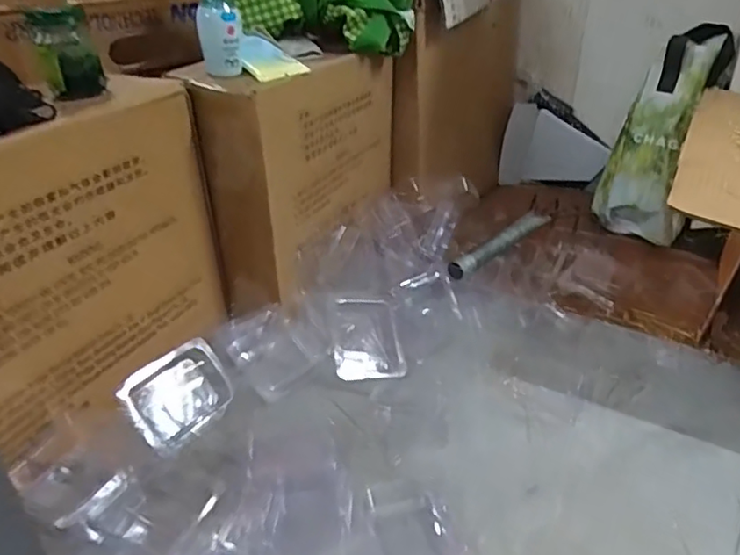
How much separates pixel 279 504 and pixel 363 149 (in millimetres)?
435

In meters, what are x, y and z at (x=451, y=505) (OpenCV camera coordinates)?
(0.069, 0.185, 0.488)

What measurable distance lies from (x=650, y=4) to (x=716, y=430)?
0.673 meters

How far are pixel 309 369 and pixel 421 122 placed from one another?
390 millimetres

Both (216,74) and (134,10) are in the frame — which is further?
(134,10)

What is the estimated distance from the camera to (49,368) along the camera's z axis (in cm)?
50.8

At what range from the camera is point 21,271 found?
0.464 meters

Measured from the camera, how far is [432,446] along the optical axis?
544 mm

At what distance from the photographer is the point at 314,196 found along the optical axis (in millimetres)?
676

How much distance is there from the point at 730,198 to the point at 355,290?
382mm

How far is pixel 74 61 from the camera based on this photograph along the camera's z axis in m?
0.515

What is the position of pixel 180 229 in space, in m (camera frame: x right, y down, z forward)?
(-0.180, -0.047, 0.601)

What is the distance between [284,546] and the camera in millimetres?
466

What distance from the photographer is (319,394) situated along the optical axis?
0.577m

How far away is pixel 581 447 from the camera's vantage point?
0.536 m

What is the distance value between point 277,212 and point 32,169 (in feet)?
0.718

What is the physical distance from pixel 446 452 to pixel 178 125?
386 mm

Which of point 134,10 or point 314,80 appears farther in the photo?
point 134,10

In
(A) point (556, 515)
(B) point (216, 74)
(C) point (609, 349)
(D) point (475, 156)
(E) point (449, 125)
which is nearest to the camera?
(A) point (556, 515)

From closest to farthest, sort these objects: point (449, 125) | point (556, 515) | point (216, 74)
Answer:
point (556, 515)
point (216, 74)
point (449, 125)

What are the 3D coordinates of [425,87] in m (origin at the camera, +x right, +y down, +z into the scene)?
(0.076, -0.254, 0.781)

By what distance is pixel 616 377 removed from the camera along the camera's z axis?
612mm
